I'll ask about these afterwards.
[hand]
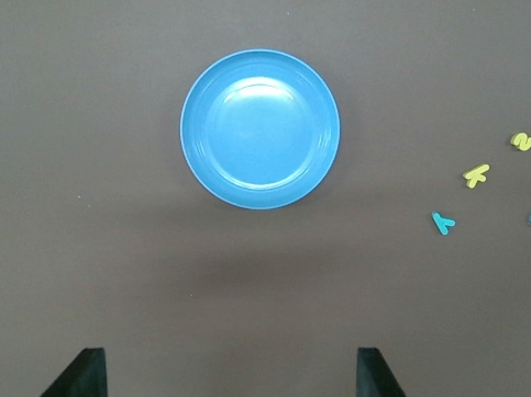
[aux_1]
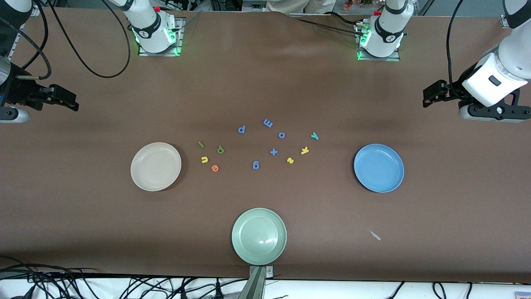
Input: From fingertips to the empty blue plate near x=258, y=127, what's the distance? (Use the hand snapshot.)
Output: 40.7 centimetres.
